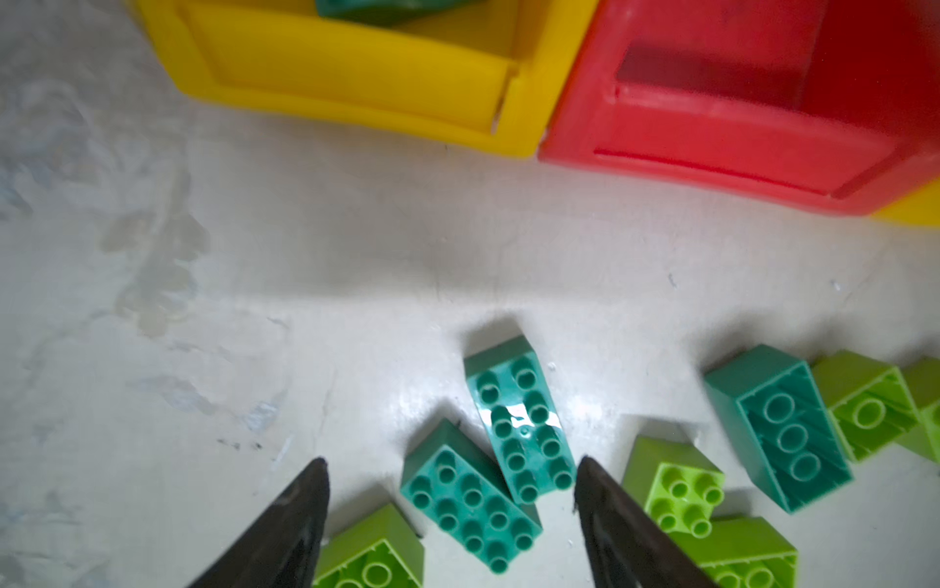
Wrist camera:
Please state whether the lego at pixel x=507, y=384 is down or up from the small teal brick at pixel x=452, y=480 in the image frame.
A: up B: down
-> A
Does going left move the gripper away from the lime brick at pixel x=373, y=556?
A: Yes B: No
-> B
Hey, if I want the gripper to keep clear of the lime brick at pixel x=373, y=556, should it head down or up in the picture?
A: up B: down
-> A
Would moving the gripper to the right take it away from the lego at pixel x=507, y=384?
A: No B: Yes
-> A
